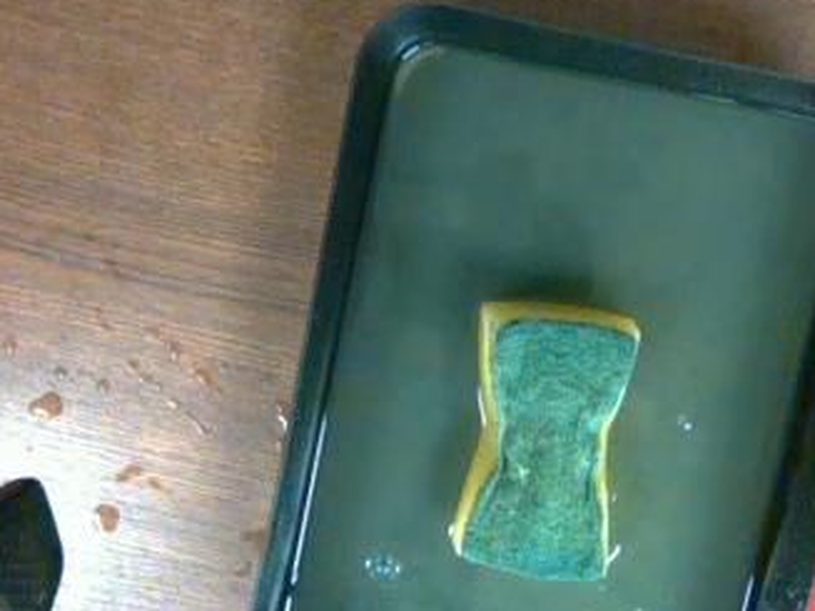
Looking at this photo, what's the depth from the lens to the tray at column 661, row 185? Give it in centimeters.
Around 30.4 centimeters.
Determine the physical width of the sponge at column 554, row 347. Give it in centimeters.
Approximately 4.5 centimeters.
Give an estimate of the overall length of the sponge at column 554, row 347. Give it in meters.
About 0.097 meters, I think.
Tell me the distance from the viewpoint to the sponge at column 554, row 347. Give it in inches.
The sponge at column 554, row 347 sits about 11.1 inches away.
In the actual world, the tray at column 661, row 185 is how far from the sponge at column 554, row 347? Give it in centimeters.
Best guess: 7.5 centimeters.
